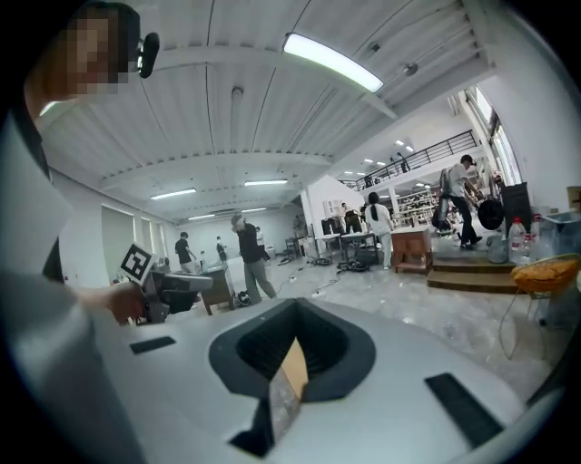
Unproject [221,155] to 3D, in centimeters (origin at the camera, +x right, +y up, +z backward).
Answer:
(-147.8, 146.6, -227.6)

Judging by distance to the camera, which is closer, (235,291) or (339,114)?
(339,114)

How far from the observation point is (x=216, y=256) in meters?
4.84

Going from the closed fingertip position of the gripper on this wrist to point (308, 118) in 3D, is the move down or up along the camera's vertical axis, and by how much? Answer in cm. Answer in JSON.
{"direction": "up", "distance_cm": 191.1}

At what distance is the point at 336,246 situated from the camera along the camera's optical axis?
441.4 cm

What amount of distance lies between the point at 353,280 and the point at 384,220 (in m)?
1.28

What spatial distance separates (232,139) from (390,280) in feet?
11.84

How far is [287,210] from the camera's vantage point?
5.80m

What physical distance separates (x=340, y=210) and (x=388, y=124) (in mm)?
3981

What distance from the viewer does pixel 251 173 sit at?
134.34 inches

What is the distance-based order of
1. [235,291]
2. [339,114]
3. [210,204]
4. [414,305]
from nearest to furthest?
[414,305], [339,114], [235,291], [210,204]

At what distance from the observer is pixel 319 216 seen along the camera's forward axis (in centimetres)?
506.5

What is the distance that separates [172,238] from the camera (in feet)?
14.20

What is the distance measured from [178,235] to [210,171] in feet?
11.84

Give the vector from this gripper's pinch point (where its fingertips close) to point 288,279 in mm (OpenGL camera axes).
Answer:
(-197, -1153, -3095)

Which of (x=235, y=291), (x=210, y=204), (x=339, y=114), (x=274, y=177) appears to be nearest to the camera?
(x=339, y=114)

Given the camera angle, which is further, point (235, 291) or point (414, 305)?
point (235, 291)

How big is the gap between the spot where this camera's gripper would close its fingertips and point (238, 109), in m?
2.30

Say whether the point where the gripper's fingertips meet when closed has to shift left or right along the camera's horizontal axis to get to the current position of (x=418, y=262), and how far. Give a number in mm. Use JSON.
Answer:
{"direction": "right", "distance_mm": 2159}

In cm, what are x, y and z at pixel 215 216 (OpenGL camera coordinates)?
(-325.7, 56.5, -500.2)

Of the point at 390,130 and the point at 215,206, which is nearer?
the point at 390,130

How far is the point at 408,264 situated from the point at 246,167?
13.320 feet

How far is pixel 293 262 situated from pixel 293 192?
108.78 inches

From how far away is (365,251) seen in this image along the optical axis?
3090 millimetres

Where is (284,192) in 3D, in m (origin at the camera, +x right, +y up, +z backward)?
(-0.483, 1.516, -5.359)

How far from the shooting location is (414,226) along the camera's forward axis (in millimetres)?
1977

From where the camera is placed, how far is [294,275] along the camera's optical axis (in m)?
3.40
